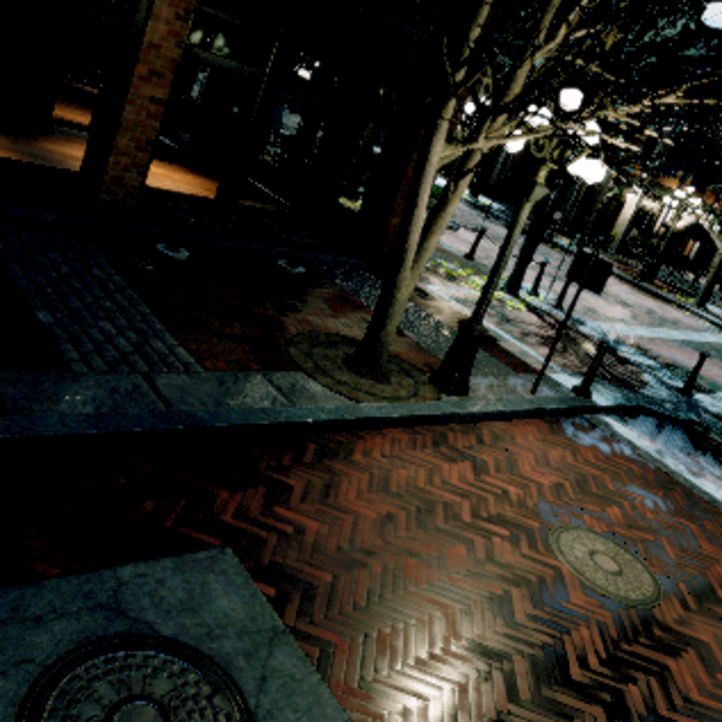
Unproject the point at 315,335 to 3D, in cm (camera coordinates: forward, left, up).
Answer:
(875, 53, 34)

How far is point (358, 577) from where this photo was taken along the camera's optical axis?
5241mm

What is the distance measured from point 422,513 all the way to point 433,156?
11.4 ft

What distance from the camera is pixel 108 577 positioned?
4.42 meters

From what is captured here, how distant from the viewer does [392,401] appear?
7.79 metres

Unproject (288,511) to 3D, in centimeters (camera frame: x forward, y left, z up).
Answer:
(564, 53, -109)

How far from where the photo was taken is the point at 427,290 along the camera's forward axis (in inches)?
511

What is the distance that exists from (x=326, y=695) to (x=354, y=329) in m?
5.81

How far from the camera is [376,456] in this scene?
6.91 metres

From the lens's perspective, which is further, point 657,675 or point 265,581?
point 657,675

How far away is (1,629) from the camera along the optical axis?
3870mm

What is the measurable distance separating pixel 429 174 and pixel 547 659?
4487 mm

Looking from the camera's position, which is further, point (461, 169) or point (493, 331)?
point (493, 331)

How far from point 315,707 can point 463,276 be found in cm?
1193

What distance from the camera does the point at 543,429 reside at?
9.09 m

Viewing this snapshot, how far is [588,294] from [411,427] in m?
13.4

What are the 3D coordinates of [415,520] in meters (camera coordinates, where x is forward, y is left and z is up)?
(6.16, -0.46, -1.27)

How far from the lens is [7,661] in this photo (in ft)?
12.2

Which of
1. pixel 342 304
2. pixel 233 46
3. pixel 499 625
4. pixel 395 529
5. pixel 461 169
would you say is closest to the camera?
pixel 499 625

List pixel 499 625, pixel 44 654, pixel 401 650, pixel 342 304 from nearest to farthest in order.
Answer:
pixel 44 654
pixel 401 650
pixel 499 625
pixel 342 304

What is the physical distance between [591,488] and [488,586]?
2778 millimetres

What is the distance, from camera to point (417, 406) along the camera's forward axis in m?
7.92
